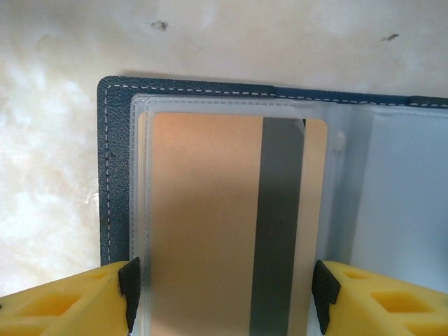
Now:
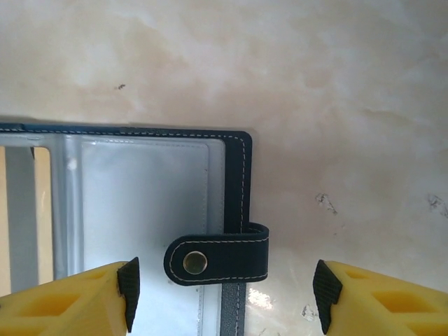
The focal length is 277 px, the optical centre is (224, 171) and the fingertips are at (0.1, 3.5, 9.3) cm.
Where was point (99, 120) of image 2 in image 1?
[356, 83]
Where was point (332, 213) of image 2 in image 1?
out of view
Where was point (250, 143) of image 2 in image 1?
out of view
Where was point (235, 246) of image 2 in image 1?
out of view
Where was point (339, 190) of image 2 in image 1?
out of view
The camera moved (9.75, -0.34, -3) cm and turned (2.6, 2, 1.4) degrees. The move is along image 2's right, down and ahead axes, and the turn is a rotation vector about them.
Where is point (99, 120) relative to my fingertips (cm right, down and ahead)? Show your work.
Same point in image 1: (356, 83)
Lens distortion: small
Without the rotation = (356, 83) rotated by (-2.6, -2, -1.4) degrees = (341, 95)
Parallax in x = 341 - 99 = 242 px
Pixels from centre = 341 - 224 = 117 px
Depth = (focal length · move right - pixels from centre · move ahead) / parallax = (277 · 9.75 - 117 · (-3)) / 242 = (2700.75 - (-351)) / 242 = 3051.75 / 242 = 12.6 cm
Right of the camera = (x - centre x) · depth / focal length = (99 - 224) · 12.6 / 277 = -5.7 cm
Down from the camera = (y - centre y) · depth / focal length = (120 - 171) · 12.6 / 277 = -2.3 cm
From the fingertips = (right, down, depth) - fingertips = (-5.7, -2.3, 12.6) - (0.1, 3.5, 9.3) = (-5.8, -5.8, 3.3) cm
Is that point where the fingertips would close? no
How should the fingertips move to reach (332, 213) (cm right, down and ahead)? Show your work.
Same point in image 1: out of view, so can't triangulate
Depth by eye ≈ 12.7 cm
Right of the camera = (x - centre x) · depth / focal length = (332 - 224) · 12.7 / 277 = 5.0 cm
Down from the camera = (y - centre y) · depth / focal length = (213 - 171) · 12.7 / 277 = 1.9 cm
From the fingertips = (right, down, depth) - fingertips = (5.0, 1.9, 12.7) - (0.1, 3.5, 9.3) = (4.9, -1.6, 3.4) cm
Is that point where the fingertips would close? no
